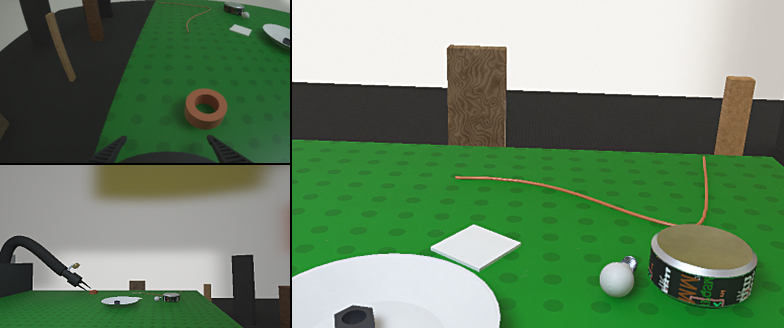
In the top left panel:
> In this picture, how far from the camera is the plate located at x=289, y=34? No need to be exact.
The z-distance from the camera to the plate located at x=289, y=34 is 33 cm.
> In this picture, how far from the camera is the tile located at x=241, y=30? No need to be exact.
The z-distance from the camera to the tile located at x=241, y=30 is 37 cm.
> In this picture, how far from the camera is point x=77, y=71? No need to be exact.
The z-distance from the camera to point x=77, y=71 is 183 cm.
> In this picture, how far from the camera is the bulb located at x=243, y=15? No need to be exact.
The z-distance from the camera to the bulb located at x=243, y=15 is 44 cm.
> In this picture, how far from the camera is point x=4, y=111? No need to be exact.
The z-distance from the camera to point x=4, y=111 is 136 cm.
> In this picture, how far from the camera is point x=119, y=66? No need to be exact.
The z-distance from the camera to point x=119, y=66 is 185 cm.
